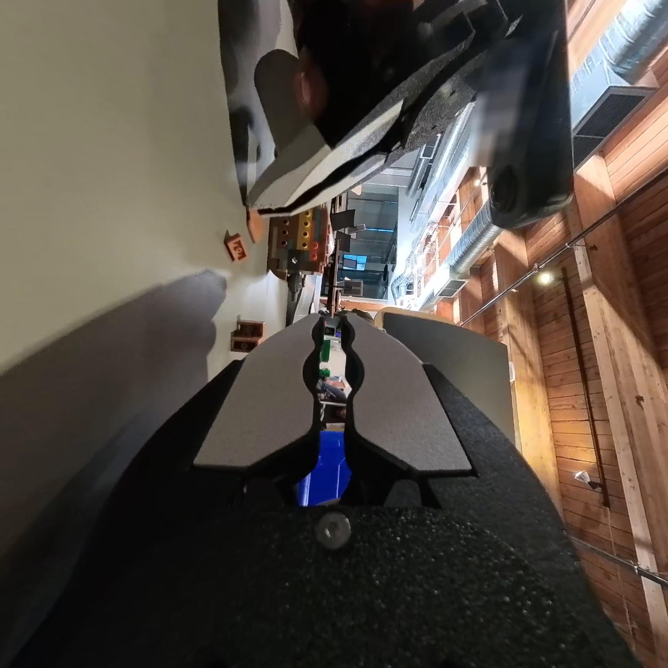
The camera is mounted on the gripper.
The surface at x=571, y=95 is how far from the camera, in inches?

about 87.7 inches

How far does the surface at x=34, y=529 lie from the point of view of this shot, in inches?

about 2.3 inches

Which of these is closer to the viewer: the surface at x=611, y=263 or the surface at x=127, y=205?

the surface at x=127, y=205

